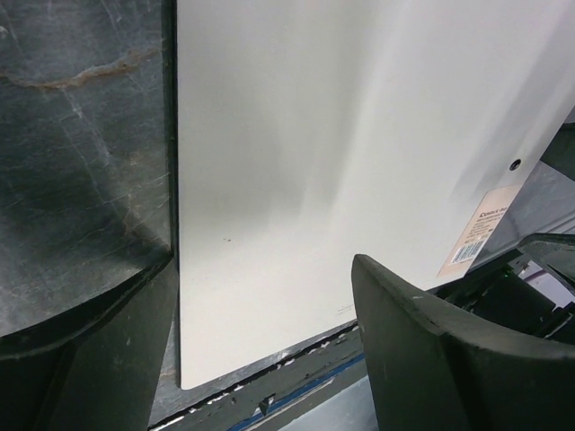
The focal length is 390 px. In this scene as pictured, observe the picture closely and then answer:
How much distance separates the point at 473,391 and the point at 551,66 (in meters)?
0.213

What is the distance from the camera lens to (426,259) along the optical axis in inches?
10.99

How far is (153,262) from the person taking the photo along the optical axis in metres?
0.143

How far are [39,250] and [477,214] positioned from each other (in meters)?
0.266

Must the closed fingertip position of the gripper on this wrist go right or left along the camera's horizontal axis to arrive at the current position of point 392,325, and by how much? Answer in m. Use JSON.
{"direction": "right", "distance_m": 0.037}

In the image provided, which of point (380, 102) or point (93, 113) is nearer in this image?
point (93, 113)

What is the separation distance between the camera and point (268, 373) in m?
0.266

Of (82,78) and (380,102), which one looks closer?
(82,78)

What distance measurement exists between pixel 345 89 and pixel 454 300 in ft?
1.091

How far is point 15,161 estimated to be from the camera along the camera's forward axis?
94mm

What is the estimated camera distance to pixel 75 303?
5.21 inches

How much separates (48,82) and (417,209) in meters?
0.192

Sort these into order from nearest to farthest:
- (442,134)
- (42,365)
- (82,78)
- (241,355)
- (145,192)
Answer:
(42,365)
(82,78)
(145,192)
(442,134)
(241,355)

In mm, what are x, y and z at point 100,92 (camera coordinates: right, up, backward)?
(-48, 32, -97)

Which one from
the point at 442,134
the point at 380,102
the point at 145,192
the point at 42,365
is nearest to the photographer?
the point at 42,365

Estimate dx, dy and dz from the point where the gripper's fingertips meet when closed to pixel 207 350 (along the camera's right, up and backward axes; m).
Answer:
(-0.031, -0.051, -0.049)

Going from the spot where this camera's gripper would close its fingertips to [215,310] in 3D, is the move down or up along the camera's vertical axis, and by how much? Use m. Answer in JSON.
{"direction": "down", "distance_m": 0.025}

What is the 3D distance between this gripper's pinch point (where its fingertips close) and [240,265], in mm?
23

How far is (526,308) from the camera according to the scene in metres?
0.402

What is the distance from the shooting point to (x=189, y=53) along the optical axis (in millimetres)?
104

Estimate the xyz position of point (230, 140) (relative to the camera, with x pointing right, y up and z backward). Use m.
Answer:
(-0.019, 0.025, -0.127)

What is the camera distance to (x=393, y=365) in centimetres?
10.3

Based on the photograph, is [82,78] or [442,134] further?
[442,134]

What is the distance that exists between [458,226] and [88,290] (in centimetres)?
23.5

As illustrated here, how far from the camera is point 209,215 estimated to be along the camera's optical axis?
0.141 m

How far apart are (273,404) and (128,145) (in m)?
0.263

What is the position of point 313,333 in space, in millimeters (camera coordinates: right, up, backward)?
(17, -78, -258)
